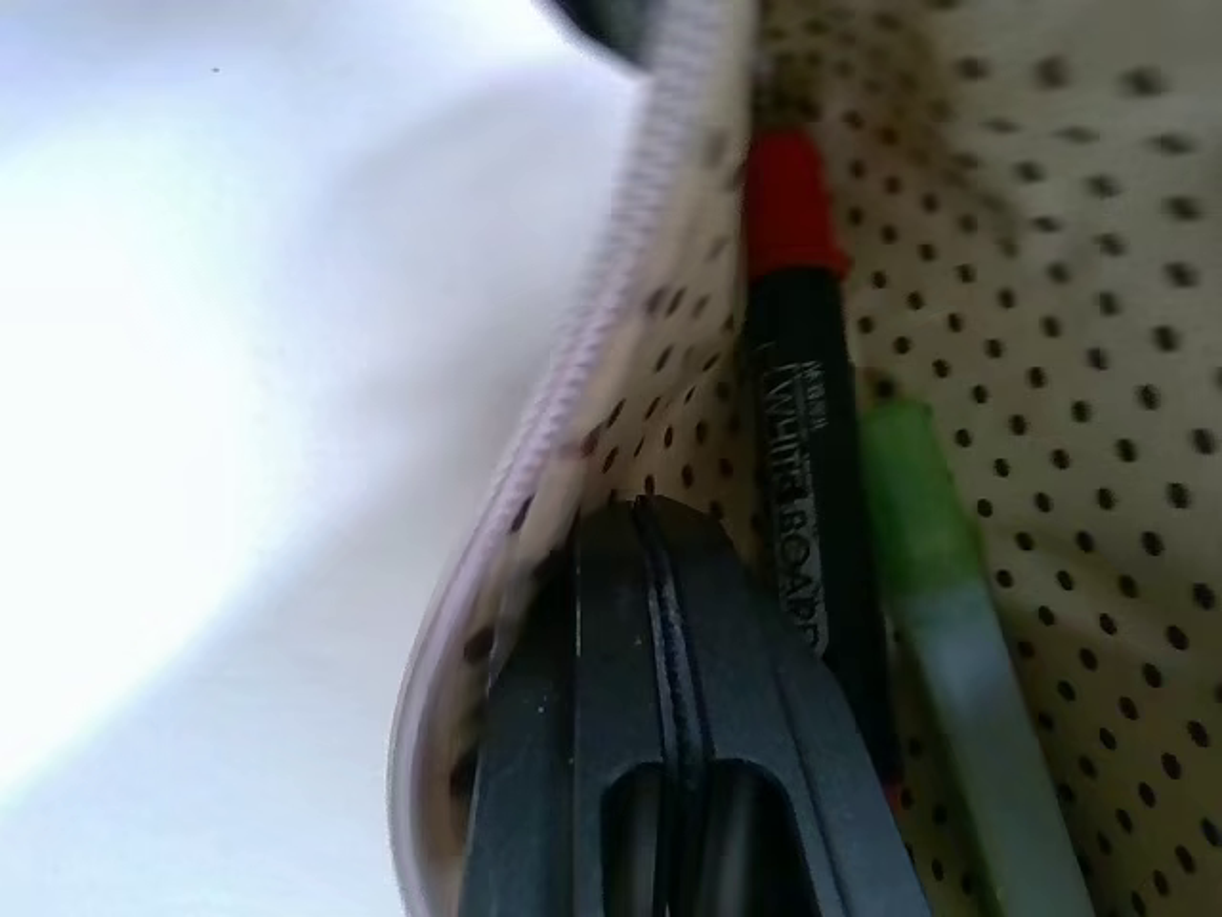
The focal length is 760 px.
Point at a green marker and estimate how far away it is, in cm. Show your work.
Pixel: (936, 591)
Edge pixels: (922, 680), (1006, 654)
Span in pixels = √((1006 - 922)² + (680 - 654)²) = 88 px
Actual span ≈ 1.3 cm
Depth = focal length · actual span / span in pixels = 760 · 1.3 / 88 = 11.2 cm
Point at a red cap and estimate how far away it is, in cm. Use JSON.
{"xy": [787, 214], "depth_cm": 12.0}
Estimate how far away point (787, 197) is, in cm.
12.1
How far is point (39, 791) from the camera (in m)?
0.130
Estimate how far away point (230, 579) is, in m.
0.148
